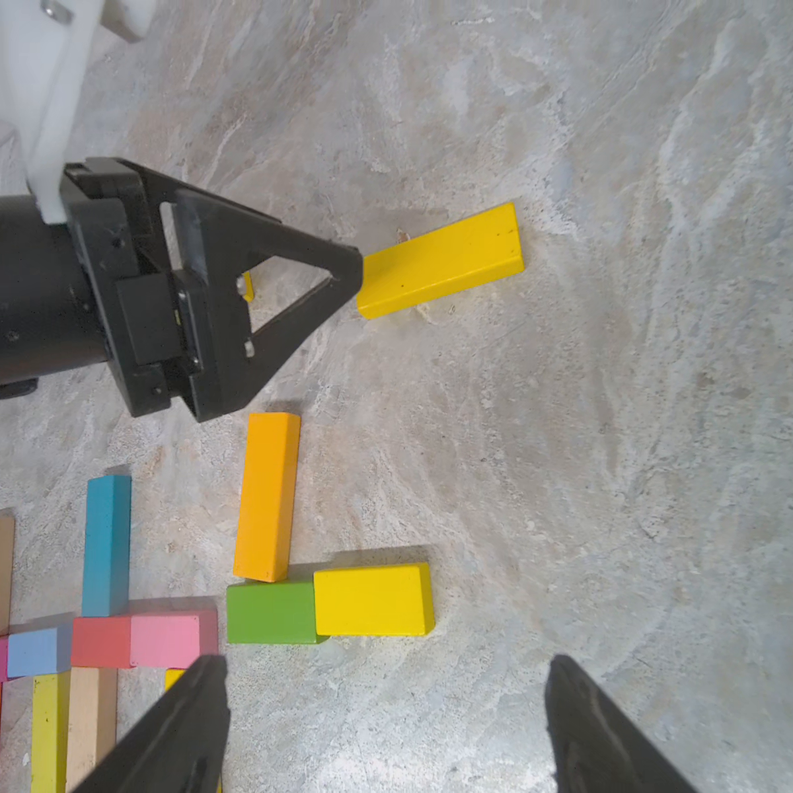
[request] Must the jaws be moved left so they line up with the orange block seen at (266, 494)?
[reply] yes
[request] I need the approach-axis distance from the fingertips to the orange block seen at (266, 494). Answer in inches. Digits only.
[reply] 5.9
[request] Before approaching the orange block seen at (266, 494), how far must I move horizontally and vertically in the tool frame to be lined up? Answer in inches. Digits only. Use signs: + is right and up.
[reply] [-2.7, -2.5]
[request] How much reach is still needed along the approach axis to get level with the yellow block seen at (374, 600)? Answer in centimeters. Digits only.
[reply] 9.7
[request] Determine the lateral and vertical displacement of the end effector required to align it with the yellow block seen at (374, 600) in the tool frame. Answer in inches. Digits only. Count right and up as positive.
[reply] [-0.2, -3.4]
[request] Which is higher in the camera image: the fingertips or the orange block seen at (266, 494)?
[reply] the orange block seen at (266, 494)
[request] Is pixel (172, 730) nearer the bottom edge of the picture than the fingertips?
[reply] yes
